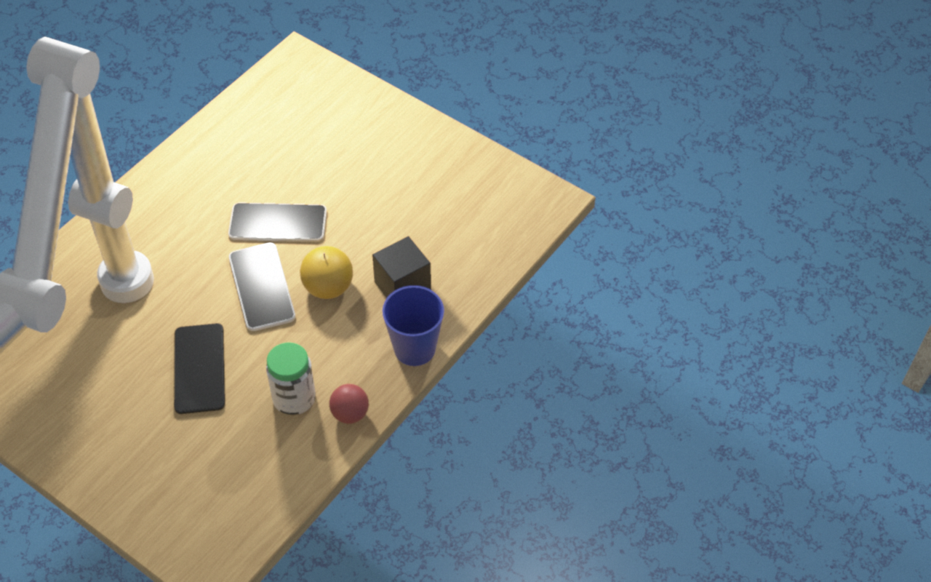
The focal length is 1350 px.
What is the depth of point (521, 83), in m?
3.652
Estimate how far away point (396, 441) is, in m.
2.993
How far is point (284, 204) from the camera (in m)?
2.162
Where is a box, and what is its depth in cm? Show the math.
Position in the image: (401, 267)
Edge pixels: (373, 271), (429, 261)
Size in pixels = √((429 − 373)² + (271 − 261)²) = 57 px
True size ≈ 8.9 cm
Depth = focal length × true size ÷ size in pixels = 1350 × 8.9 ÷ 57 = 210.8 cm
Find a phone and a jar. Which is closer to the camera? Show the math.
Phone: at (262, 286), depth ≈ 206.5 cm
Jar: at (290, 378), depth ≈ 186.2 cm
Comparison: 186.2 < 206.5
Closer to the camera: jar
